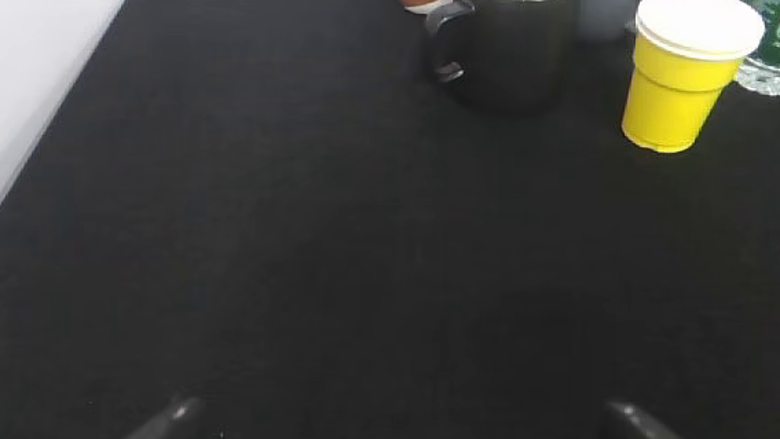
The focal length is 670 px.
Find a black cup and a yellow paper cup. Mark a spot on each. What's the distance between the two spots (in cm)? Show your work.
Black cup: pixel (500, 43), depth ≈ 45.0 cm
Yellow paper cup: pixel (699, 33), depth ≈ 41.5 cm
Difference in the image plane ≈ 11.5 cm
Depth difference = 45.0 − 41.5 = 3.5 cm
Distance = √(difference in the image plane² + depth difference²) = √(11.5² + 3.5²) = 12.0 cm
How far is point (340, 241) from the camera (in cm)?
39.5
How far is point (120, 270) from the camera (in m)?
0.380
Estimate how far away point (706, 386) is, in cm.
33.0
